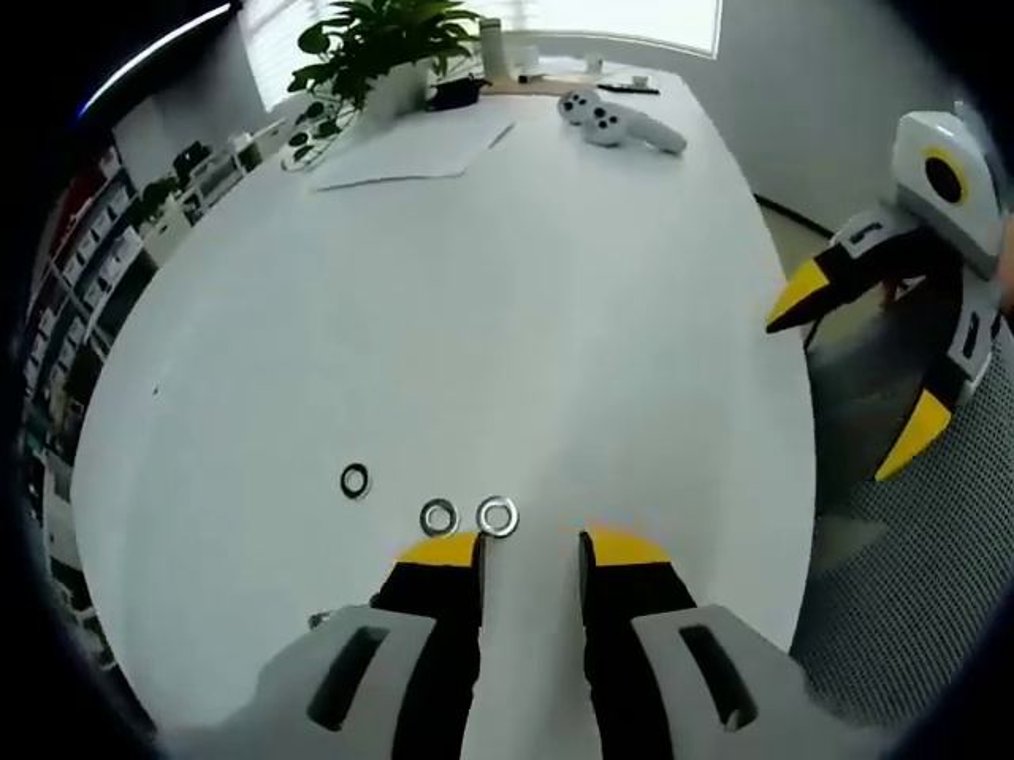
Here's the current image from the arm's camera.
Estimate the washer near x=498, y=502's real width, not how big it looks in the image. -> 20 millimeters
